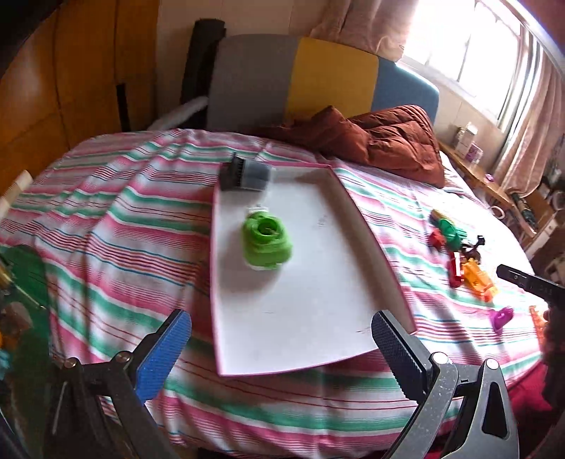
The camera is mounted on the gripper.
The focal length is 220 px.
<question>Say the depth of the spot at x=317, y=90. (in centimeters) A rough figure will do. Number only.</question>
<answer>77</answer>
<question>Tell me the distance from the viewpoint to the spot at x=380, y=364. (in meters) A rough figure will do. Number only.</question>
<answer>0.18</answer>
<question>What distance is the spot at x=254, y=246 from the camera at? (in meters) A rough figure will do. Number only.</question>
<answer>0.21</answer>
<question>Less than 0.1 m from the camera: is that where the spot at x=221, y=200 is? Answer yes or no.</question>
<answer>no</answer>
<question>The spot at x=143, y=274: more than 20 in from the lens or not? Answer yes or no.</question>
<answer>no</answer>
